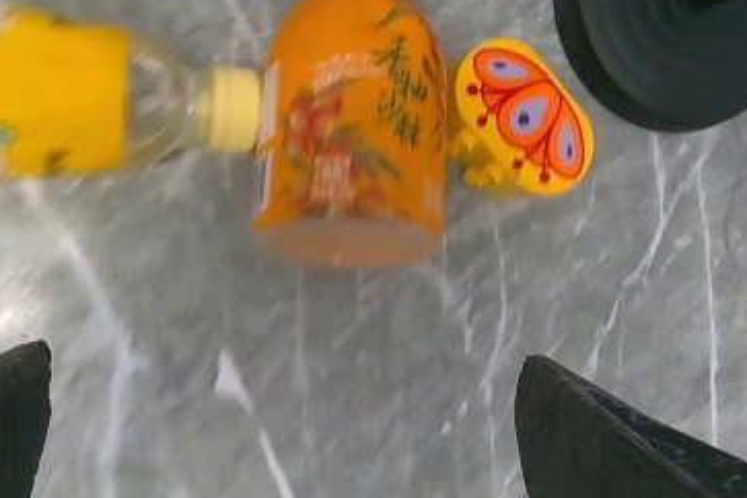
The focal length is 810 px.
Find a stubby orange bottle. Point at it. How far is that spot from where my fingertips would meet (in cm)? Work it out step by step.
Where the fingertips would meet: pixel (282, 368), depth ≈ 14.9 cm
Stubby orange bottle: pixel (350, 143), depth ≈ 24.4 cm
Forward = object depth - fingertip depth = 24.4 - 14.9 = 9.5 cm
Right of the fingertips ≈ 1.7 cm
Down from the fingertips ≈ -5.7 cm
Straight-line distance = sqrt(forward^2 + right^2 + down^2) = sqrt(9.5^2 + 1.7^2 + (-5.7)^2) = 11.2 cm
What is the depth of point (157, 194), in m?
0.301
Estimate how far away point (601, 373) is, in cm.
34.1
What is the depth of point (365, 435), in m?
0.320
